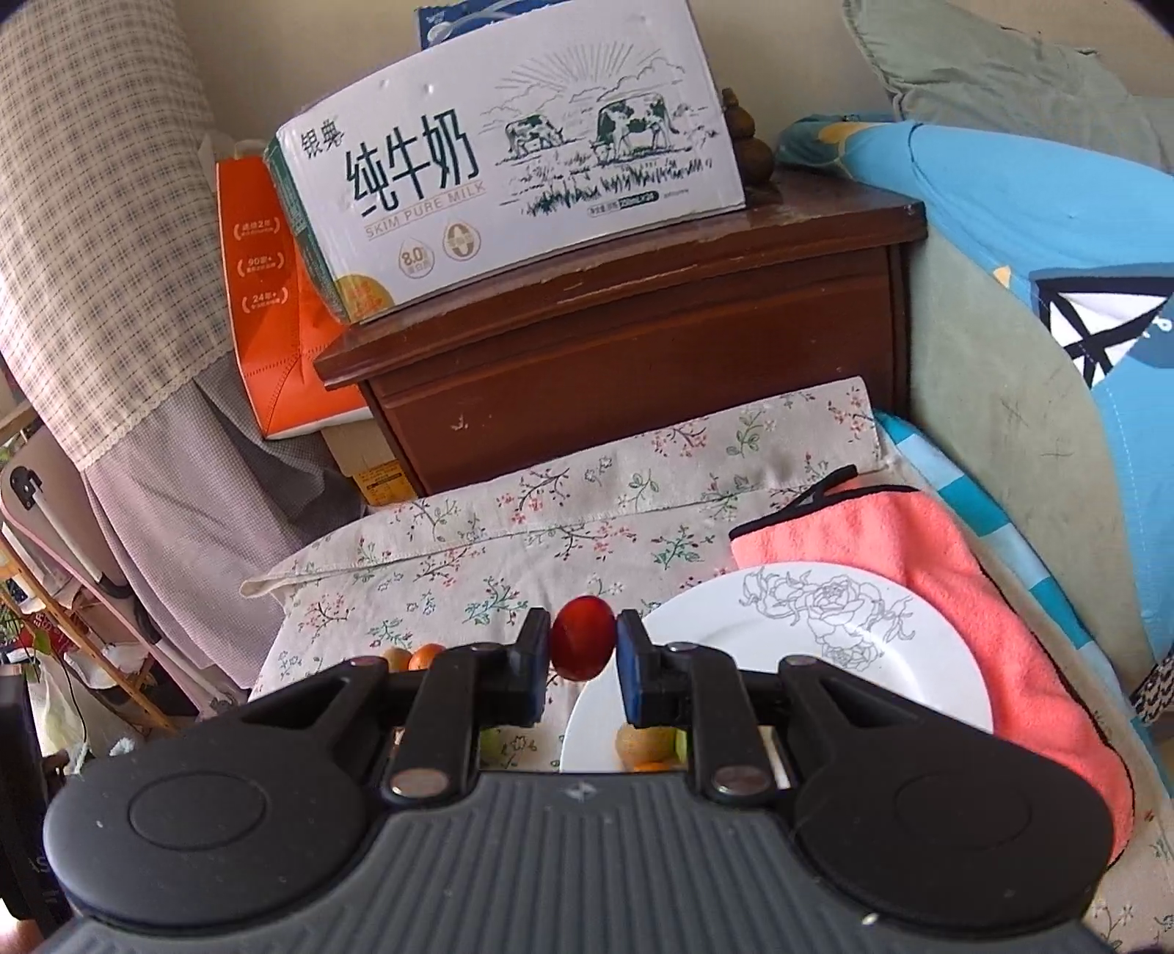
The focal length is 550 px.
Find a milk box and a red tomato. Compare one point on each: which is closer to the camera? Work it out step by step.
Milk box: pixel (572, 124), depth ≈ 34.6 cm
Red tomato: pixel (585, 624), depth ≈ 13.3 cm
Depths: 13.3 < 34.6
Closer: red tomato
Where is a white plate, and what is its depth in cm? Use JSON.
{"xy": [850, 617], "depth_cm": 25.3}
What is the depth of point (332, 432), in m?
0.591
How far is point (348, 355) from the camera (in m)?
0.394
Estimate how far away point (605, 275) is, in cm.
35.5
